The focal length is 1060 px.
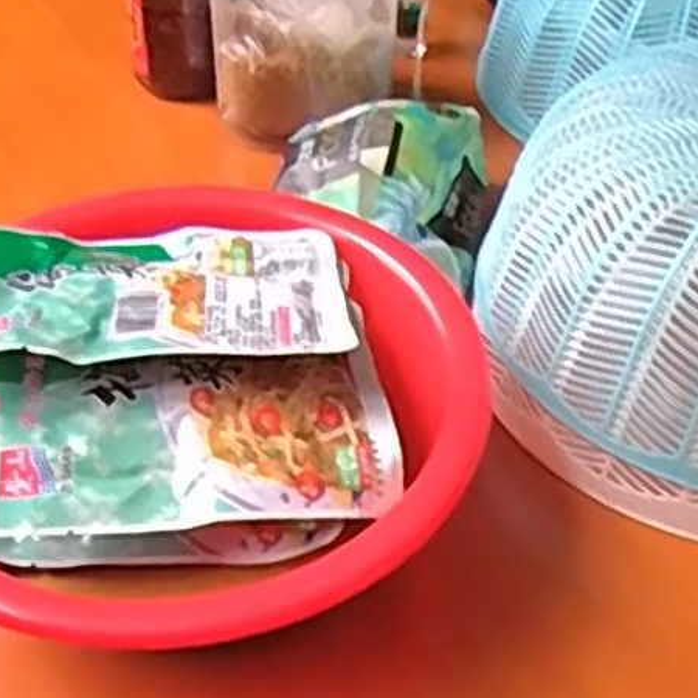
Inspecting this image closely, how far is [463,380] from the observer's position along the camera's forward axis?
39.3cm

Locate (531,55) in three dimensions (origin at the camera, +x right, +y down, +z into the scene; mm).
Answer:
(109, -176, 645)

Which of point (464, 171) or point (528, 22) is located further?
point (528, 22)

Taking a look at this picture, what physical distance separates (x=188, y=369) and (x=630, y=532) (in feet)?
0.635

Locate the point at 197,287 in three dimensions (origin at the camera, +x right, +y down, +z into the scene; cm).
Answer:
(-5.9, -2.4, 41.6)

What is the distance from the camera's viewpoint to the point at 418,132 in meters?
0.546

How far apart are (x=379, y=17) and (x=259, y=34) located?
0.232ft

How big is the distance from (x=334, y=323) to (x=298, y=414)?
0.139ft

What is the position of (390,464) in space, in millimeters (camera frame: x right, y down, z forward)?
(14, 41, 374)

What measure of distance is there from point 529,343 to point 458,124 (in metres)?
0.166

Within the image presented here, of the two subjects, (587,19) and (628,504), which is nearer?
(628,504)

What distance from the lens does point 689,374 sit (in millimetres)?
409

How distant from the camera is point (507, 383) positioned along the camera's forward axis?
479mm

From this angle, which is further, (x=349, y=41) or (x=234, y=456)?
(x=349, y=41)

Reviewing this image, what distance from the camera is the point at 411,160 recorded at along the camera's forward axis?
530 millimetres

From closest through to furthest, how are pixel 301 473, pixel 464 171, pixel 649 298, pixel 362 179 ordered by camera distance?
pixel 301 473 → pixel 649 298 → pixel 362 179 → pixel 464 171

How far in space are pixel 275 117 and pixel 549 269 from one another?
25.6cm

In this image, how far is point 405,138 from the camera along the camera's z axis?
53.7cm

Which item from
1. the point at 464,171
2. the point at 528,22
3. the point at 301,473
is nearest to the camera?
the point at 301,473

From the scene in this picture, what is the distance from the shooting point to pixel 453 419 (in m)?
0.382

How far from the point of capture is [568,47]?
2.042ft

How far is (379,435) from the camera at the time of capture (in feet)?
1.253

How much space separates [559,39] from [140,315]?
34.8cm
